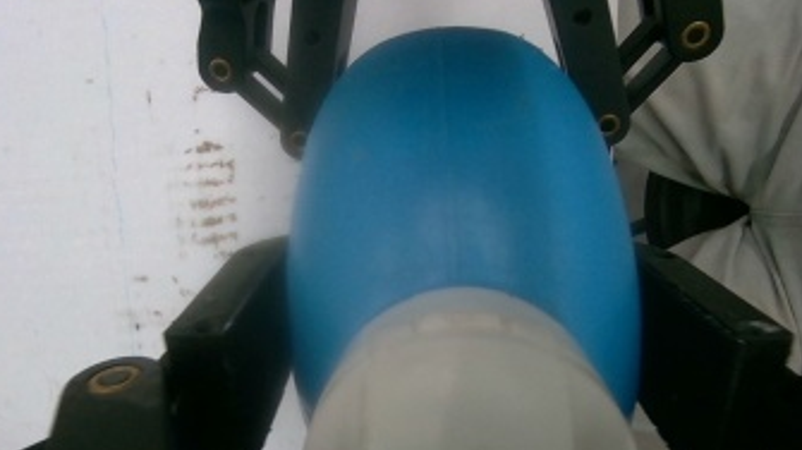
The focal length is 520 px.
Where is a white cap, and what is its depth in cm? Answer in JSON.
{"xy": [468, 444], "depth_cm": 4.1}
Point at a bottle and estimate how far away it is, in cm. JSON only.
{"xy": [460, 269], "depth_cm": 5.6}
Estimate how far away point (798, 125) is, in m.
0.395
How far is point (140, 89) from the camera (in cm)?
31.8
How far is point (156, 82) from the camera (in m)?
0.316
